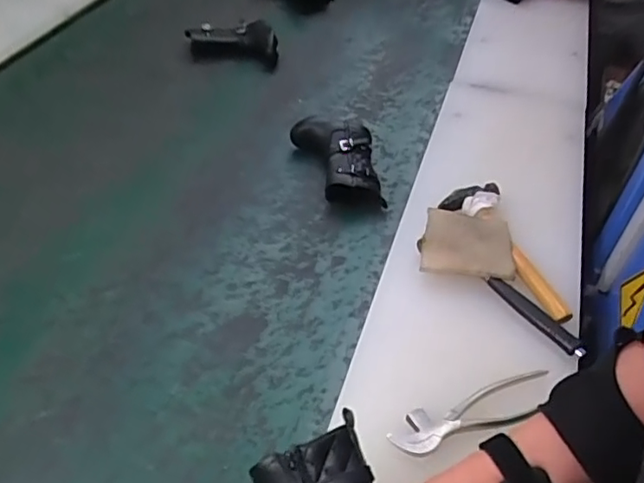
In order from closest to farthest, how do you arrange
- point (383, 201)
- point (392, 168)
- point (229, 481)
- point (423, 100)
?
point (229, 481)
point (383, 201)
point (392, 168)
point (423, 100)

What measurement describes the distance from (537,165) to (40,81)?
3.242 ft

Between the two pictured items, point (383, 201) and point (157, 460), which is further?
point (383, 201)

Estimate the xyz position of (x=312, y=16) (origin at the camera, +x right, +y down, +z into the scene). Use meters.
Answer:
(-0.024, -0.553, 1.387)

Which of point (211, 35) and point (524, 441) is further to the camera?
point (211, 35)

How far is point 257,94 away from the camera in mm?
1115

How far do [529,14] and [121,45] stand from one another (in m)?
0.912

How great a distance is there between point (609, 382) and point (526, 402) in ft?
0.667

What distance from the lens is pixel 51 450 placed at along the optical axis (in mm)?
604

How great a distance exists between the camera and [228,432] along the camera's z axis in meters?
0.627

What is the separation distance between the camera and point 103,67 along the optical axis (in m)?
1.164

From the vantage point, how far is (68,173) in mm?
916

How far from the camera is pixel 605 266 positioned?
83.1 centimetres

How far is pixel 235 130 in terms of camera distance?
1045 mm

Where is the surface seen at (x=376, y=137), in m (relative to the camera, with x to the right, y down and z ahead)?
(0.098, -0.189, 1.022)

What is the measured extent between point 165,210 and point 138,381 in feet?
1.013

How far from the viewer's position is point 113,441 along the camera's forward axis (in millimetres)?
619

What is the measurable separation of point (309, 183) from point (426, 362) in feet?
1.323

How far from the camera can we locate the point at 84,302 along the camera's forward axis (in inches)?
29.31

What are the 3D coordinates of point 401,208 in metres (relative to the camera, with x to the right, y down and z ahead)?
(0.125, -0.053, 0.890)

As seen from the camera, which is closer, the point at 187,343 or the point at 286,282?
the point at 187,343

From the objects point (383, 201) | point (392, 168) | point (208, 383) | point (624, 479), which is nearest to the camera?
point (624, 479)

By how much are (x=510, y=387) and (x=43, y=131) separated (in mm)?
858
